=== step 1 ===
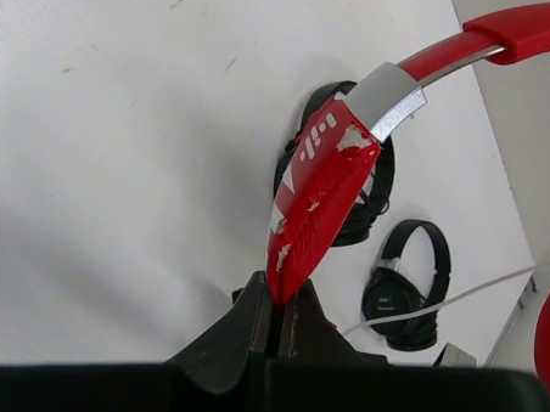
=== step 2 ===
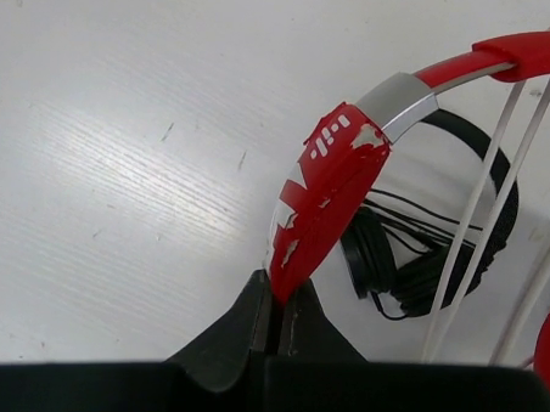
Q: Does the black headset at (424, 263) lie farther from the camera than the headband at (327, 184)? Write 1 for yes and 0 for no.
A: 1
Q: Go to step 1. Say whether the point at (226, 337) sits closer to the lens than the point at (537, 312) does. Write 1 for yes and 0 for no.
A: 1
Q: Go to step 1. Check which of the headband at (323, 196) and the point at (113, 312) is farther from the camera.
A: The point at (113, 312).
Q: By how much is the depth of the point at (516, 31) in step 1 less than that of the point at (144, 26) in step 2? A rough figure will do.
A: 12 in.
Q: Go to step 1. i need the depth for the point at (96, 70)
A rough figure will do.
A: About 14 in.
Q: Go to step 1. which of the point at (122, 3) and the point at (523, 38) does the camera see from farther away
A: The point at (122, 3).
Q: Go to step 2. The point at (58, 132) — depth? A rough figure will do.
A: About 16 in.
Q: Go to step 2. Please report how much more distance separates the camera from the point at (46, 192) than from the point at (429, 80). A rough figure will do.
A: About 11 in.
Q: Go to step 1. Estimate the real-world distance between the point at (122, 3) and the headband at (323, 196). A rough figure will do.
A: About 12 in.
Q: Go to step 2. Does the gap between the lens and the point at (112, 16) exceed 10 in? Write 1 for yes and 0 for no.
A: 1
